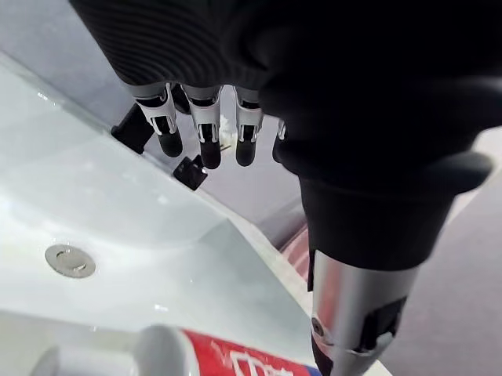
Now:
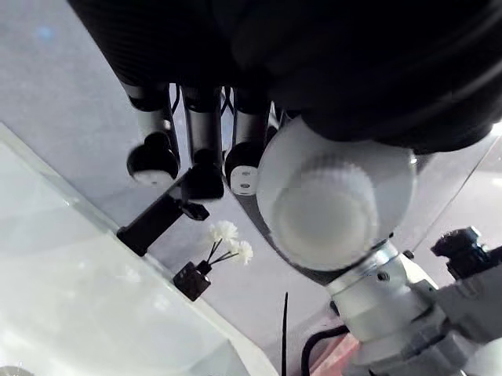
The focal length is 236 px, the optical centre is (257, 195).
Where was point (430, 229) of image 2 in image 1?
hidden
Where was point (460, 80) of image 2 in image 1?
on the gripper
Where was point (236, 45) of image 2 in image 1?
on the gripper
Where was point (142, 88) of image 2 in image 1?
on the gripper
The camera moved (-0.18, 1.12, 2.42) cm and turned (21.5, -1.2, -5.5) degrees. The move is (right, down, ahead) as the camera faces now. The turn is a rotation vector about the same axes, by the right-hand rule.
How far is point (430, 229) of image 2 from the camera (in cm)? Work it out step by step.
In image 1: hidden, so can't triangulate
Estimated depth ≈ 78.8 cm
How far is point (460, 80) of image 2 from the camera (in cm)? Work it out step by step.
In image 1: it moves with the camera, so can't triangulate
Estimated depth ≈ 4.2 cm
